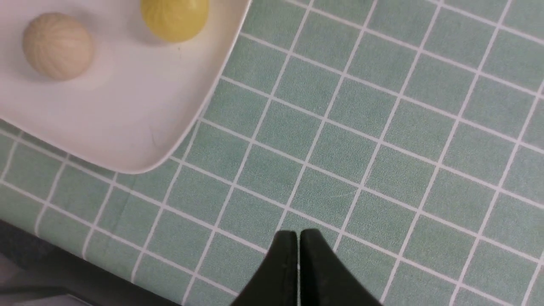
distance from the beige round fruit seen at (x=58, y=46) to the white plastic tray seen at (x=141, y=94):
7 cm.
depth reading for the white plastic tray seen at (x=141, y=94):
33 cm.
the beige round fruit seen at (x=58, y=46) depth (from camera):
30 cm.
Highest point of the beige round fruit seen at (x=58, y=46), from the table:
5 cm.
